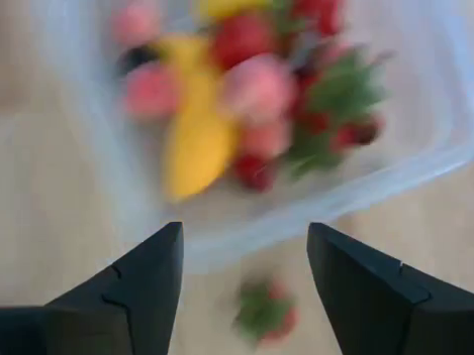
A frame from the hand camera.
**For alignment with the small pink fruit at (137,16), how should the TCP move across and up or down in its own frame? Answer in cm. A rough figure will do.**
Left 6 cm, up 8 cm

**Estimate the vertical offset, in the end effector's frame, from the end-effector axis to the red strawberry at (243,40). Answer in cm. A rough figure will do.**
Up 6 cm

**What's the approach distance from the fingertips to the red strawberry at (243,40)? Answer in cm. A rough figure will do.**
Approximately 8 cm

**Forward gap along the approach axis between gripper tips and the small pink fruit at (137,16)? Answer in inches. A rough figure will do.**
Approximately 4 in

